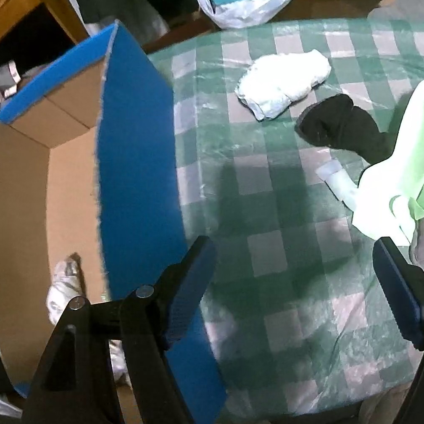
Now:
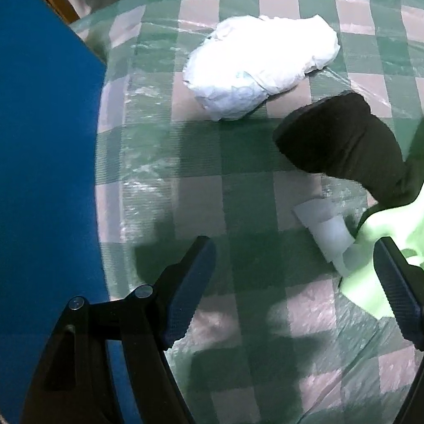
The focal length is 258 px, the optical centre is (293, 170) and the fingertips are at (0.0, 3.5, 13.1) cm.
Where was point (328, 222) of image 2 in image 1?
[337, 174]
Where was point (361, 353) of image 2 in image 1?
[376, 277]
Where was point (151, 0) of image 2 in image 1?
[198, 45]
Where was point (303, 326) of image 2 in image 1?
[330, 252]
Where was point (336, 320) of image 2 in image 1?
[353, 248]
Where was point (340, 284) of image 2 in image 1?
[352, 220]
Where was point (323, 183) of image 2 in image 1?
[332, 154]
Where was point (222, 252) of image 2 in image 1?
[269, 202]
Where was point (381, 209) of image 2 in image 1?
[371, 165]
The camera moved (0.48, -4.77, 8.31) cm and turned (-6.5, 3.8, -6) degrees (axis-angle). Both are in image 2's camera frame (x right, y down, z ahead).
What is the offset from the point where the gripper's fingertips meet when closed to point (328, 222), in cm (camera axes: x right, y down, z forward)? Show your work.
Same point in image 1: (337, 174)
Lens distortion: small
Without the rotation = (337, 174) rotated by (6.5, -3.8, 6) degrees = (321, 148)
Shift in y = 148 − 222 = -74 px
Pixels from centre = 148 − 170 = -22 px
Depth = (focal length × move down − pixels from centre × move ahead) ÷ shift = (258 × (-4.77) − (-22) × 8.31) ÷ (-74) = (-1230.66 − (-182.82)) ÷ (-74) = -1047.84 ÷ (-74) = 14.2 cm
Right of the camera = (x − centre x) × depth ÷ focal length = (328 − 293) × 14.2 ÷ 258 = 1.9 cm
Down from the camera = (y − centre y) × depth ÷ focal length = (222 − 170) × 14.2 ÷ 258 = 2.9 cm
Offset = (right, down, depth) − fingertips = (1.9, 2.9, 14.2) − (0.0, 3.5, 13.1) = (1.9, -0.6, 1.1) cm
Between the fingers? maybe
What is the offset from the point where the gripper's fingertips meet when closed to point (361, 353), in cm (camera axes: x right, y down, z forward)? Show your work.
Same point in image 1: (376, 277)
Lens distortion: too large to triangulate
Estimated depth ≈ 13.9 cm
Right of the camera ≈ 4.7 cm
Down from the camera ≈ 12.4 cm
Offset = (right, down, depth) − fingertips = (4.7, 12.4, 13.9) − (0.0, 3.5, 13.1) = (4.7, 8.9, 0.8) cm
Between the fingers? no
